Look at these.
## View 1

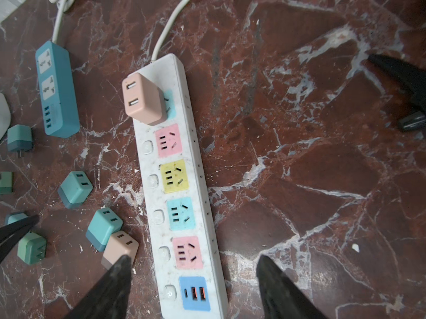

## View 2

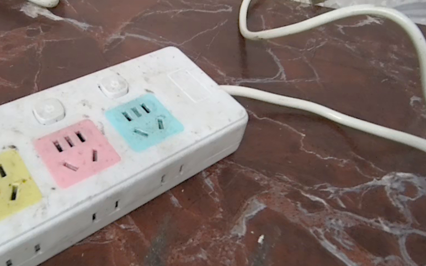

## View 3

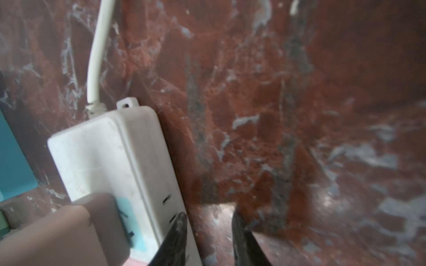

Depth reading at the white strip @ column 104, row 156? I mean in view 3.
Its depth is about 84 mm.
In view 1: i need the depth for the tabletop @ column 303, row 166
About 207 mm.
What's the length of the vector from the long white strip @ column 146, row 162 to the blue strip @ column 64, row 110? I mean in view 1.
198 mm
